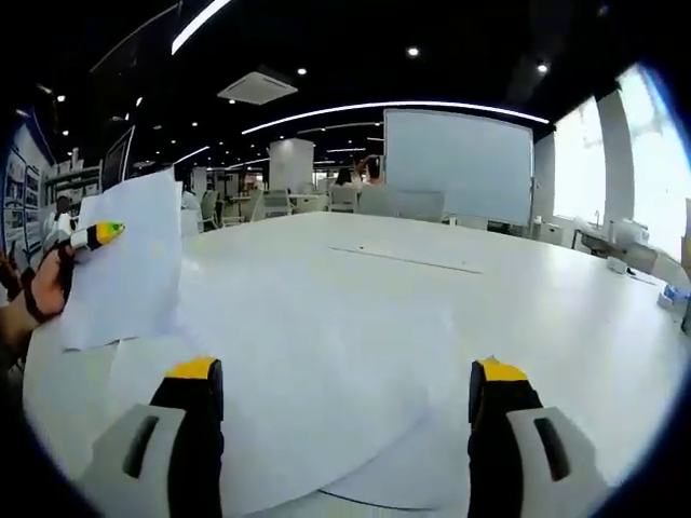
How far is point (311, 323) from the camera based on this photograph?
20.7cm

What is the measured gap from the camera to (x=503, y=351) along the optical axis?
154 millimetres

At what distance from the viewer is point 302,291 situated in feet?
0.887

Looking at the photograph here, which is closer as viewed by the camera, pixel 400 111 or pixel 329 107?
pixel 400 111

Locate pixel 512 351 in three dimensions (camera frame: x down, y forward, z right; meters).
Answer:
(0.080, 0.152, 0.150)

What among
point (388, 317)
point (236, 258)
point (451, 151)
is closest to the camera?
point (388, 317)

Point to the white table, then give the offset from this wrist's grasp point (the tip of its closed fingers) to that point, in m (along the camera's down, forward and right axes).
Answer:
[485, 292], offset (-0.013, 0.140, 0.179)

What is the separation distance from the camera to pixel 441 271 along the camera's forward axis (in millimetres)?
347

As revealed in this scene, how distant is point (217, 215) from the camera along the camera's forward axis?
248.8 centimetres

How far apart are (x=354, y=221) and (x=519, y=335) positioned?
72.3 centimetres

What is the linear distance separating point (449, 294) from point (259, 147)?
559.8 centimetres

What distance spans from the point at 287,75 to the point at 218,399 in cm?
382.2

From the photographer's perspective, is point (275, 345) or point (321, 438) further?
point (275, 345)

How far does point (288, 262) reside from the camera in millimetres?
375

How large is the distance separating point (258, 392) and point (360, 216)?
0.912 meters

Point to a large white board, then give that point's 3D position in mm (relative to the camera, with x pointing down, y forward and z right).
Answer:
(458, 162), at (-540, 1039, 608)

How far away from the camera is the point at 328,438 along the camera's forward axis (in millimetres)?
94

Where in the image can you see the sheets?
[129, 266]

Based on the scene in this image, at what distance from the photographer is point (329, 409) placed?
0.378 ft

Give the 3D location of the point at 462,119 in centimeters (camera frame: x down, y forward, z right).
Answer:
(-79.2, 95.5, 64.7)
